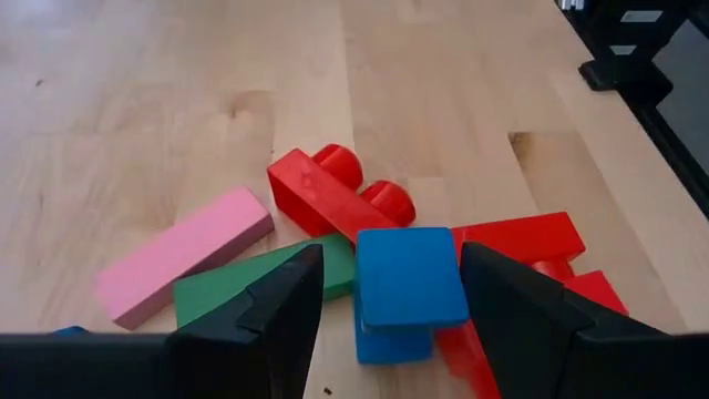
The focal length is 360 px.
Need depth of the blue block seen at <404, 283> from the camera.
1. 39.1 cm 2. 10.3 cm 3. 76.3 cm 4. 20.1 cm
2
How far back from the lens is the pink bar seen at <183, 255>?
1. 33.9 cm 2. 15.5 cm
2
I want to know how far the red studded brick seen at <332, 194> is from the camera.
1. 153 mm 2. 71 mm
1
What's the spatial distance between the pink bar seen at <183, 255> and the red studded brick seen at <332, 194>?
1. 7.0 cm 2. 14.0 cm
1
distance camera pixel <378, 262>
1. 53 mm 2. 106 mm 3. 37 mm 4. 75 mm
2
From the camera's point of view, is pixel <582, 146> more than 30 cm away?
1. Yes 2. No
2
